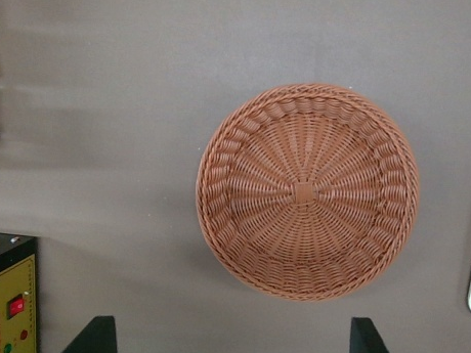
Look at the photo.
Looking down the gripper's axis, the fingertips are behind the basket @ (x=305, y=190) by 15.9 inches.
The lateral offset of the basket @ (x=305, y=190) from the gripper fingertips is 2.8 inches right.
